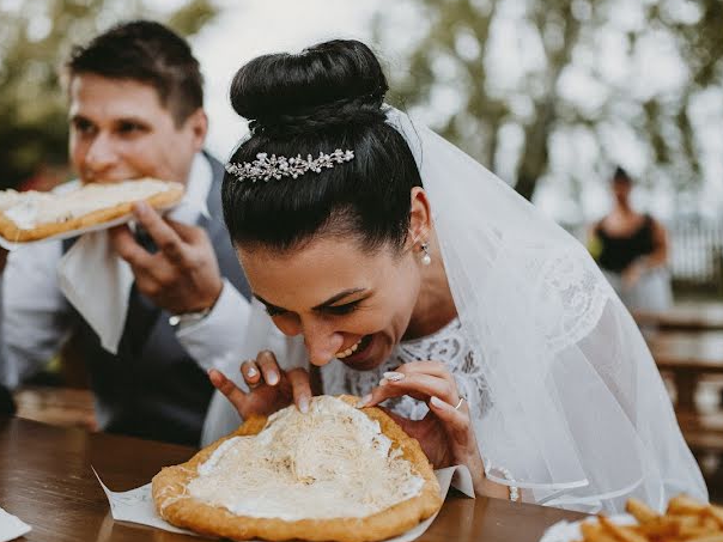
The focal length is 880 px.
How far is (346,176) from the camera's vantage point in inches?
63.0

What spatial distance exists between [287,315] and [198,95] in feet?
4.87

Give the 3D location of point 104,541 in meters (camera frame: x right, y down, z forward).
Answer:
(-0.35, 0.37, 1.18)

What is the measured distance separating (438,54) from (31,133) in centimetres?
551

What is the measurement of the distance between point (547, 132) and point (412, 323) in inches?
359

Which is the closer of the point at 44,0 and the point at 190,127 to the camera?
the point at 190,127

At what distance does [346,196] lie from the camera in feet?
5.22

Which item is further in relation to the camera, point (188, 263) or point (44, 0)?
point (44, 0)

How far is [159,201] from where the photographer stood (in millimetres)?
2217

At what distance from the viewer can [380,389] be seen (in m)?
1.45

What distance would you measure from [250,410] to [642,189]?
10.1m

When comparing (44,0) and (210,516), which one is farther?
(44,0)

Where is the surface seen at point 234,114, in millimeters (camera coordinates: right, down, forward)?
(-258, -318, 1761)

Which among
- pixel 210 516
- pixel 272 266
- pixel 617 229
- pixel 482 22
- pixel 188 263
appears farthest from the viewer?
pixel 482 22

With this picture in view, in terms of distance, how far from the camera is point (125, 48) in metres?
2.69

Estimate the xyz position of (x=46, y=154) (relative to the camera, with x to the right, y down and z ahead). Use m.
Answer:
(-4.19, -1.54, 11.38)

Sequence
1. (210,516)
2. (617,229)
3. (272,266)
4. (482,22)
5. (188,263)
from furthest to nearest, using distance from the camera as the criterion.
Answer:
(482,22)
(617,229)
(188,263)
(272,266)
(210,516)

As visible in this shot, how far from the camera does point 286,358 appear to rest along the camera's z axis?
2.14 m

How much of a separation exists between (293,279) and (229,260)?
131 centimetres

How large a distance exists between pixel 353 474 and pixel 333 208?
0.47 meters

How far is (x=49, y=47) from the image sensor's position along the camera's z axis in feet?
37.7

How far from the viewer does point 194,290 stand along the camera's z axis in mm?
2312

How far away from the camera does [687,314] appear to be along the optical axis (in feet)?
24.1
